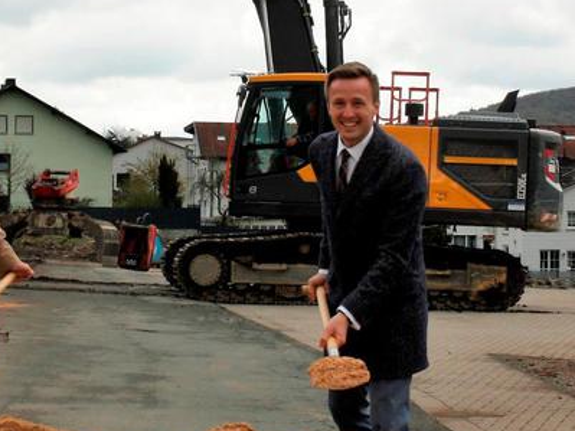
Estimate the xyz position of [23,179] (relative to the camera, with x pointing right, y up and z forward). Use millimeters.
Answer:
(-13007, 1787, 76727)

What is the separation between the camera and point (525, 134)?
2118cm

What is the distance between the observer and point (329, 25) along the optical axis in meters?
21.2

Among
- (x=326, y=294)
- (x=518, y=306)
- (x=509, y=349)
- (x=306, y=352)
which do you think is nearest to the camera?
(x=326, y=294)

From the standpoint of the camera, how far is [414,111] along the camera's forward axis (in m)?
21.5

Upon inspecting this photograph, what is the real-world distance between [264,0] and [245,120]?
185 cm

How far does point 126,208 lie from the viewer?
2630 inches

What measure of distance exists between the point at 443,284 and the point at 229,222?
342cm

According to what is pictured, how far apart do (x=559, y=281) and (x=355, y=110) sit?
34.4 meters

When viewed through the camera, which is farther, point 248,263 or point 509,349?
point 248,263

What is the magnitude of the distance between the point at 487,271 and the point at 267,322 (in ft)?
18.7

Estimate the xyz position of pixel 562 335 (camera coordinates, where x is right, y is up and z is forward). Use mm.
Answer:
(3343, -1449, 18935)

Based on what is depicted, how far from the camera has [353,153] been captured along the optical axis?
18.1 feet

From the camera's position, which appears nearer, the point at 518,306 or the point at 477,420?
the point at 477,420

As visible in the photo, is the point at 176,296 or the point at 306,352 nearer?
the point at 306,352

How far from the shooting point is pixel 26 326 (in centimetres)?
1514

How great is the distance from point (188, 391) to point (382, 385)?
511 centimetres

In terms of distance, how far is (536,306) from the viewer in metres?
25.9

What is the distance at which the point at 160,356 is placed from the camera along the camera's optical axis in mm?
12770

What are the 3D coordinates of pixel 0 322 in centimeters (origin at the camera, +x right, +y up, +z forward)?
(-287, -106, 1562)

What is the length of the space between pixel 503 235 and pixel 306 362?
5875 centimetres

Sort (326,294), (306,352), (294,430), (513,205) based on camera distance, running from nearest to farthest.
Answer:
(326,294)
(294,430)
(306,352)
(513,205)

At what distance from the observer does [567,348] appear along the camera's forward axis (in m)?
16.8
